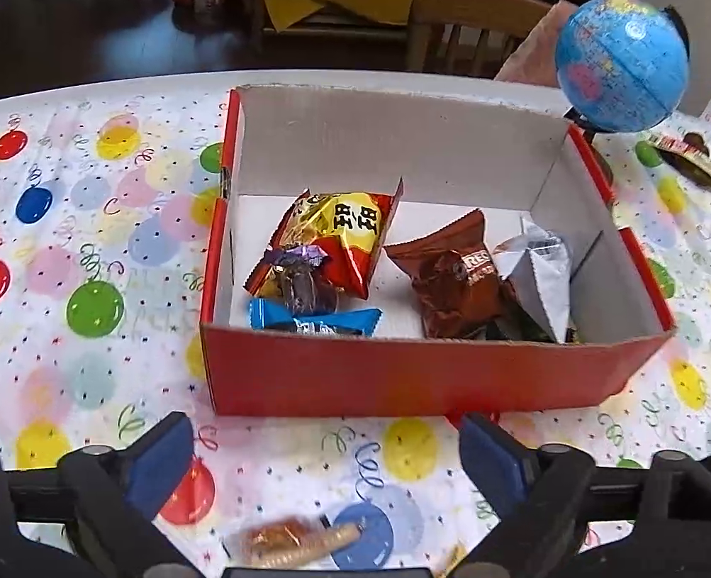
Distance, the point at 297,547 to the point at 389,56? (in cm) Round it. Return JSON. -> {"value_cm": 211}
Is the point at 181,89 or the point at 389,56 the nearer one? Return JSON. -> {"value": "point at 181,89"}
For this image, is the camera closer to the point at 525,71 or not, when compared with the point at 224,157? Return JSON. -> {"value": false}
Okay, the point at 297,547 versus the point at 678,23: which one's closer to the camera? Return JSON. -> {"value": "point at 297,547"}
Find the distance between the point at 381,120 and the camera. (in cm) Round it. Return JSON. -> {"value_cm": 40}
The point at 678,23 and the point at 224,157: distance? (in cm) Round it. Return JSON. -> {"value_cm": 44}
